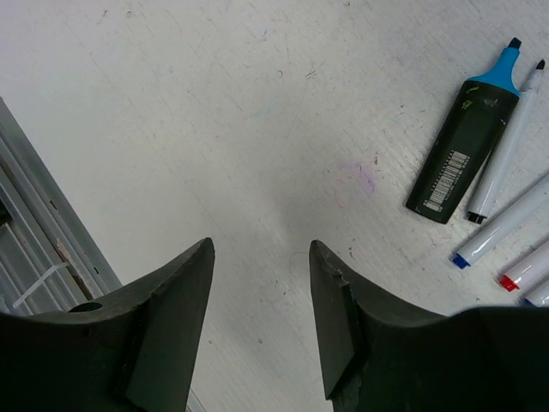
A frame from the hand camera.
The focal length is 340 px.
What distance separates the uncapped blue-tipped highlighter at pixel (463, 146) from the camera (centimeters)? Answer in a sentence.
Looking through the camera, the uncapped blue-tipped highlighter at pixel (463, 146) is about 17.3 cm away.
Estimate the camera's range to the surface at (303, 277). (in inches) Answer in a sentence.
The surface at (303, 277) lies at roughly 8.5 in from the camera.
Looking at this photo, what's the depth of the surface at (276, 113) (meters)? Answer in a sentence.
In camera coordinates, the surface at (276, 113) has a depth of 0.214 m.
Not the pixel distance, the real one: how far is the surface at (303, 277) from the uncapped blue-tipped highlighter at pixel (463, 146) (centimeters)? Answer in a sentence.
The straight-line distance between the surface at (303, 277) and the uncapped blue-tipped highlighter at pixel (463, 146) is 11.8 cm.
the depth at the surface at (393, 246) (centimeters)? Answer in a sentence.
From where the picture was taken, the surface at (393, 246) is about 19.9 cm away.
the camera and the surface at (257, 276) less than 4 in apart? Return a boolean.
false
